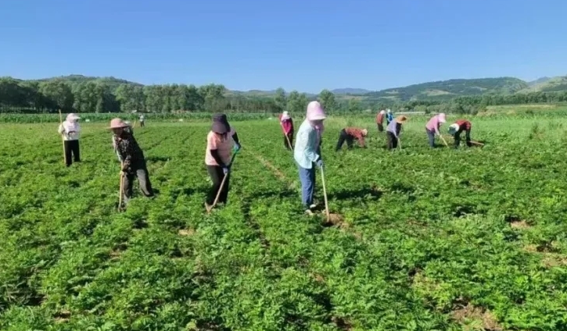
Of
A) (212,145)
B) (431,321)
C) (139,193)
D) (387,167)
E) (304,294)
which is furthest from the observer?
(387,167)

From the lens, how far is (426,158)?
18.8m

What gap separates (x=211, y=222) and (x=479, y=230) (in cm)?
514

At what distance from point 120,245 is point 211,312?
3722 mm

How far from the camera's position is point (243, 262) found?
7.17 m

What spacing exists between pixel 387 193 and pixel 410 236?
399cm

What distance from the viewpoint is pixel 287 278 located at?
6289 mm

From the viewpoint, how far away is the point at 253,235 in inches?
344

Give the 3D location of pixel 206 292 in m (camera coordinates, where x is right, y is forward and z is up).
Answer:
(-1.00, 6.07, -1.64)

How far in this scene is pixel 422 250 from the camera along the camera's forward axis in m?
7.23

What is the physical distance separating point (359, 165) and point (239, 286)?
12200 millimetres

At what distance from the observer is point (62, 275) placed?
21.4 feet

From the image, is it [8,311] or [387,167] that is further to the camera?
[387,167]

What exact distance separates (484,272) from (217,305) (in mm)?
3520

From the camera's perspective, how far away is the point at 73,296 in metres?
6.02

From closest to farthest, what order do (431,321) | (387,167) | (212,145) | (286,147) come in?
(431,321) → (212,145) → (387,167) → (286,147)

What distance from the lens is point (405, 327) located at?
15.5 ft

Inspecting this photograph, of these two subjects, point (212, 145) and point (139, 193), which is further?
point (139, 193)

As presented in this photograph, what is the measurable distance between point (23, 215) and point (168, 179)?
5909mm

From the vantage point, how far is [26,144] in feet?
100

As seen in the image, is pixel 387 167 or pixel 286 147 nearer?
pixel 387 167

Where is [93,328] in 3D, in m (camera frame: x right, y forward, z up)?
(-1.91, 4.73, -1.64)

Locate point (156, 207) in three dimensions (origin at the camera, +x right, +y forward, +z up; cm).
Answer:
(-301, 1126, -100)
